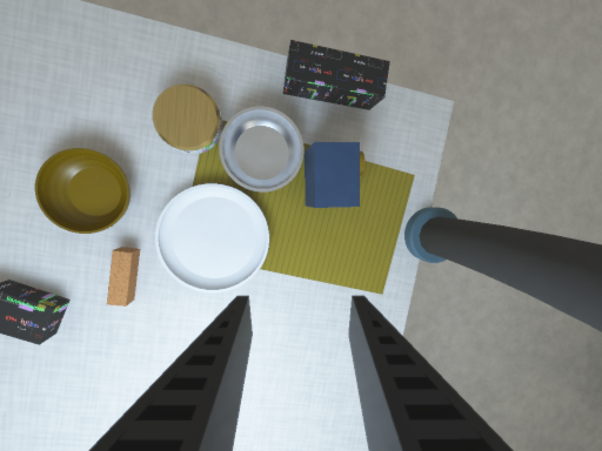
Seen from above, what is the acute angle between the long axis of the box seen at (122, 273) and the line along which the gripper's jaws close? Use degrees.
81
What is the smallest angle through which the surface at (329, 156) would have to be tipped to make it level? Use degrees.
0
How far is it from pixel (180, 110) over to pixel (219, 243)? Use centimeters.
18.5
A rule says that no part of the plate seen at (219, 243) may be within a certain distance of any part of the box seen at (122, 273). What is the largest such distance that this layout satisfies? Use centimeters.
2.7
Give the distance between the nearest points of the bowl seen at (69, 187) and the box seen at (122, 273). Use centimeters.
2.8
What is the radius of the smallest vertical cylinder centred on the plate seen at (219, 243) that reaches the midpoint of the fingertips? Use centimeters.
8.2
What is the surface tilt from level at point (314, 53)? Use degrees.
0
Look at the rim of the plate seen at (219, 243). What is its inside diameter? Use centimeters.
14.9
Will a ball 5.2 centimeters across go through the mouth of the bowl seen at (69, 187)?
yes
